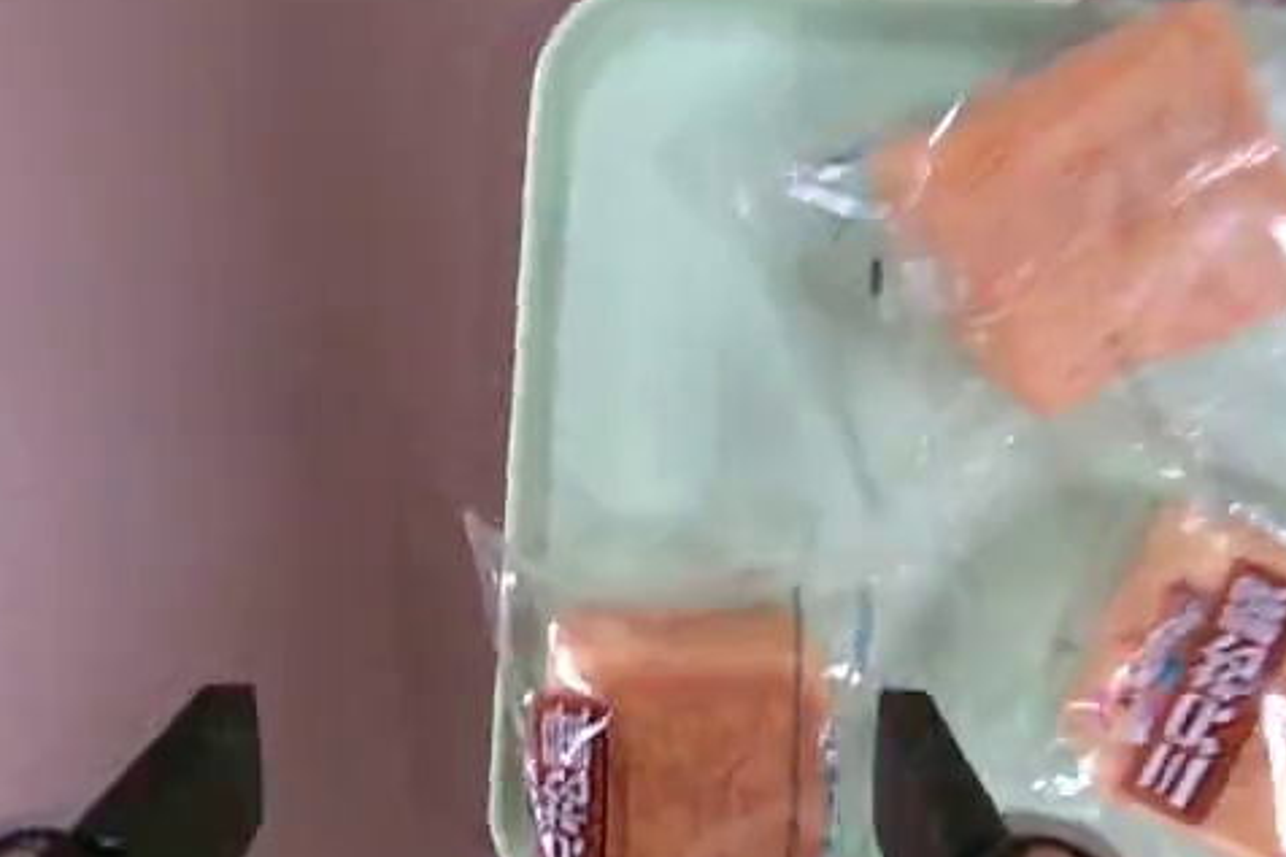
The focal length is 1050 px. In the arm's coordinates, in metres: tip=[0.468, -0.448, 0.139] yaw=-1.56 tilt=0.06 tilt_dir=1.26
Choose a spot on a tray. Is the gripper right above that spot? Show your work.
Tray: at (663, 396)
Going straight down, the gripper lands at: (634, 492)
Gap right in the image ≈ 0.008 m
Gap up in the image ≈ 0.028 m
Image right, in the arm's axes = (cos(yaw), sin(yaw)) = (cos(-1.56), sin(-1.56)) = (0.011, -1.000)
Image up, in the arm's axes = (-sin(yaw), cos(yaw)) = (1.000, 0.011)
Move = gap right · image right + gap up · image up = 0.008 · (0.011, -1.000) + 0.028 · (1.000, 0.011) = (0.028, -0.008) m
Goal = tip + move = (0.468, -0.448) + (0.028, -0.008) = (0.496, -0.456) m
Length of the move = √(0.028² + (-0.008)²) = 0.029 m
Lined up (within 0.02 m)? 0.029 ≥ 0.02, so no
